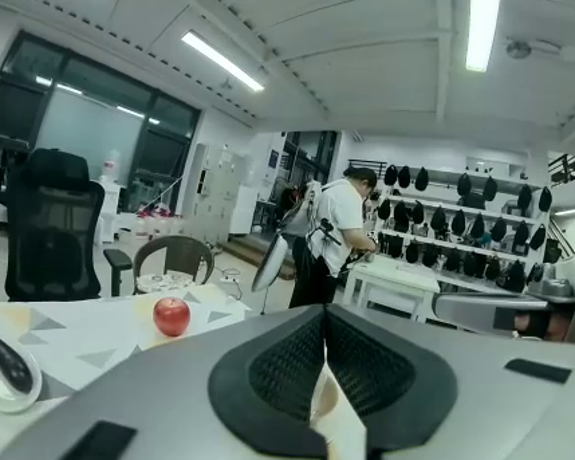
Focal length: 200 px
Q1. How far back from the lens is pixel column 271, row 144? In meters, please.
A1. ~4.93 metres

Q2. Please compute the straight-line distance between pixel column 329, row 23 and pixel column 212, row 278. In meters, please.
A2. ~3.10 metres

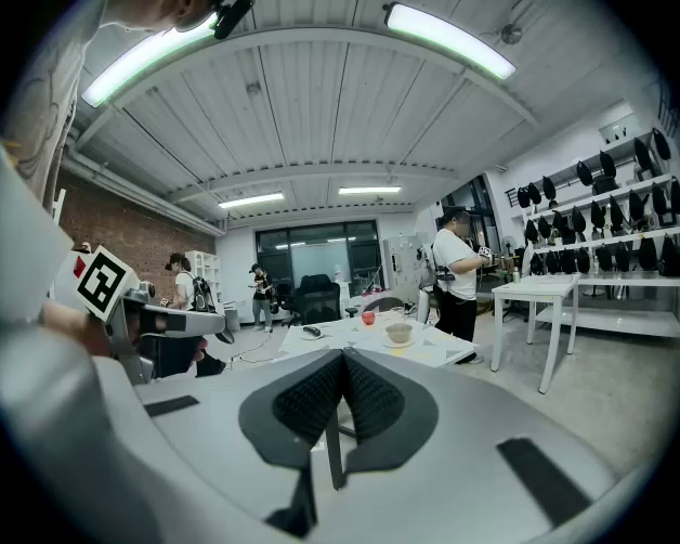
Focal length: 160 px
Q3. How far back from the lens is pixel column 246, row 243? In meters, please.
A3. ~4.05 metres

Q4. Please compute the straight-line distance between pixel column 458, row 363 and pixel column 246, row 243. In meters, please.
A4. ~4.93 metres

